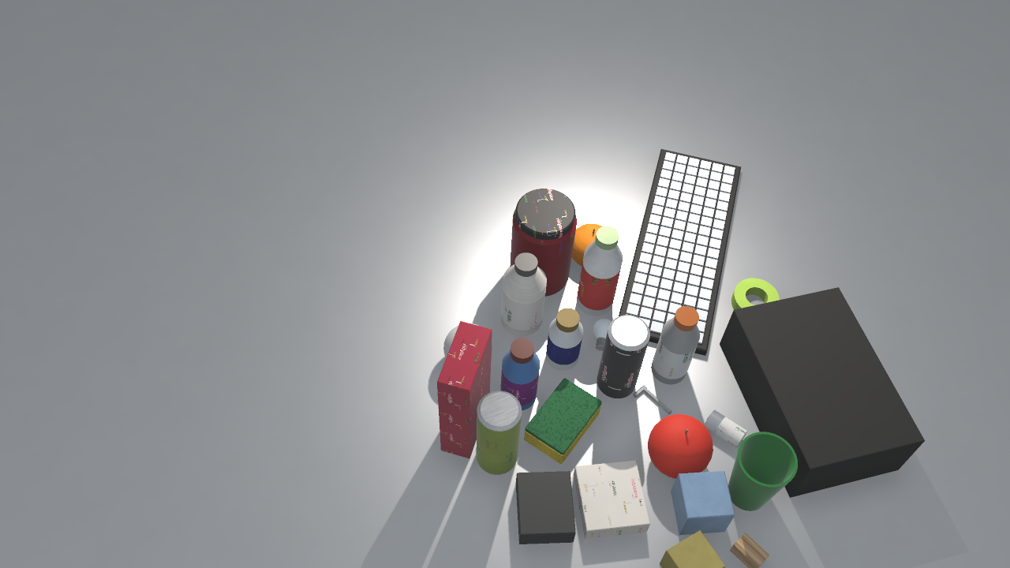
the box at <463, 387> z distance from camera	1.07 m.
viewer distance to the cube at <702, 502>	1.13 m.
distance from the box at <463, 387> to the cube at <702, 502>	0.33 m.
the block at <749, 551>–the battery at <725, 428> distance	0.16 m.
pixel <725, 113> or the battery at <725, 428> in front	The battery at <725, 428>.
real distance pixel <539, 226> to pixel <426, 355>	0.24 m.
